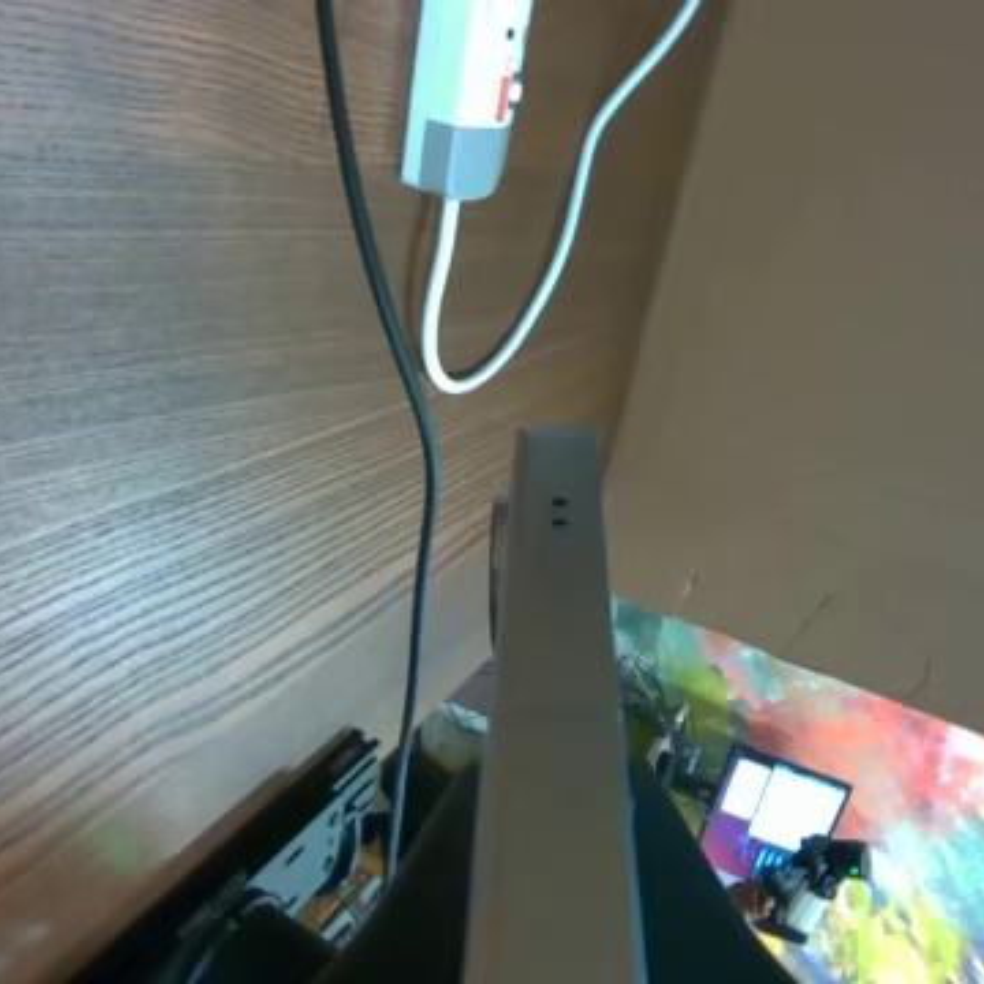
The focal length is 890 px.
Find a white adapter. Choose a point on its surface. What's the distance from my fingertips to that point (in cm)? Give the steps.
Where the fingertips would meet: pixel (545, 808), depth ~ 9.5 cm
White adapter: pixel (476, 118), depth ~ 38.1 cm
Ahead = object depth - fingertip depth = 38.1 - 9.5 = 28.6 cm
Right of the fingertips ~ -3.2 cm
Down from the fingertips ~ -19.6 cm
Straight-line distance = sqrt(ahead**2 + right**2 + down**2) = sqrt(28.6**2 + (-3.2)**2 + (-19.6)**2) = 34.8 cm
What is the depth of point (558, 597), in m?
0.099
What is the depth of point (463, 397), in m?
0.528
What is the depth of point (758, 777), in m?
2.498
